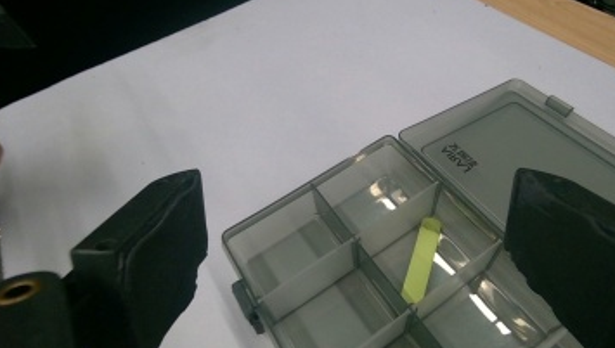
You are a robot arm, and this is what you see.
From the camera's viewpoint, the closer of the spot at [524, 71] and the yellow-green strip at pixel [420, 260] is the yellow-green strip at pixel [420, 260].
The estimated depth of the spot at [381, 9] from the camera is 16.2 inches.
Relative to the camera, the spot at [435, 80] sits at a depth of 13.2 inches.
When the spot at [440, 182] and the spot at [570, 286] are compared by camera distance, the farther is the spot at [440, 182].
From the lens, the spot at [525, 219] is about 3.1 inches away.
In this image, the depth of the spot at [491, 274] is roughly 9.0 inches.
